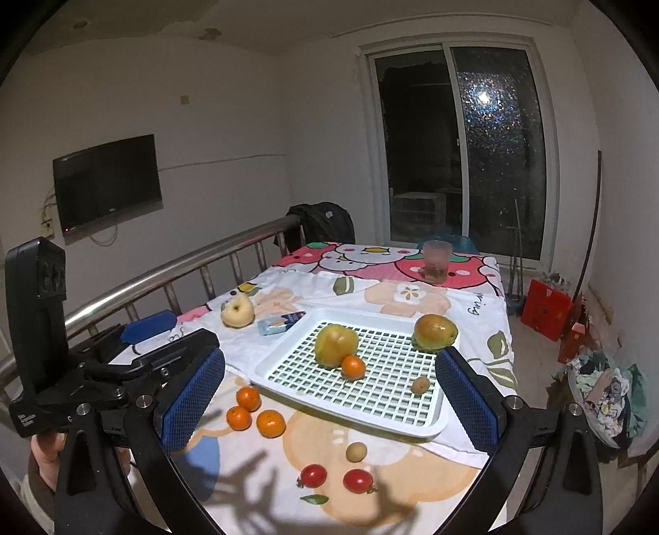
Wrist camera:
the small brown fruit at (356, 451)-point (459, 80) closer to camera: the small brown fruit at (356, 451)
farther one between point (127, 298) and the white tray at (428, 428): point (127, 298)
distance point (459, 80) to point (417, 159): 83.9 centimetres
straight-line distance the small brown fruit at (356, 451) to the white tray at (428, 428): 9.1 centimetres
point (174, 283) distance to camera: 159.5 centimetres
